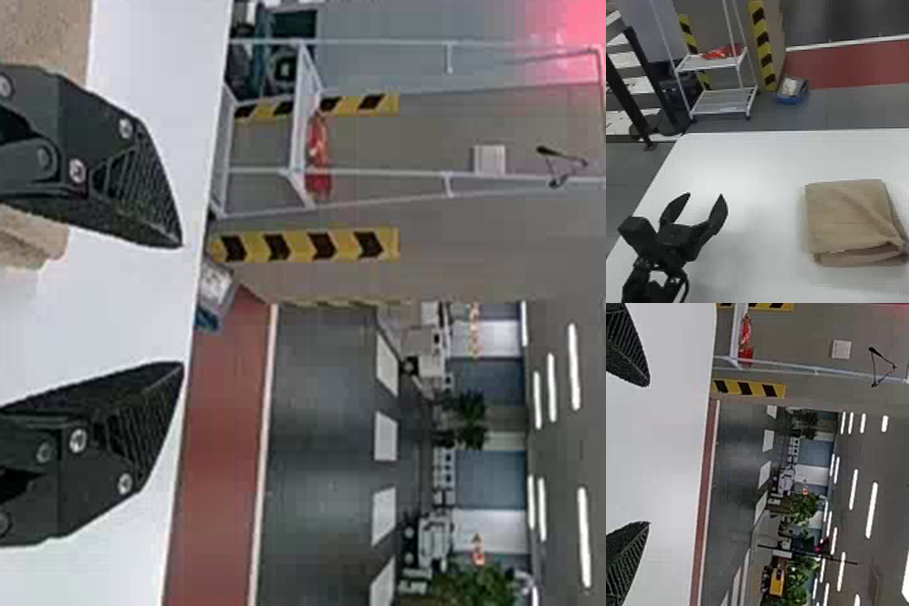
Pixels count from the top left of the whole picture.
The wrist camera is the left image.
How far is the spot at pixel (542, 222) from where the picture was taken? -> 2.04 meters
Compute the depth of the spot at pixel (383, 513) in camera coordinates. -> 6.88 meters
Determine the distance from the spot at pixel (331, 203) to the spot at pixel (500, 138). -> 0.73 meters
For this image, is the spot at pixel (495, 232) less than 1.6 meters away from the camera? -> no
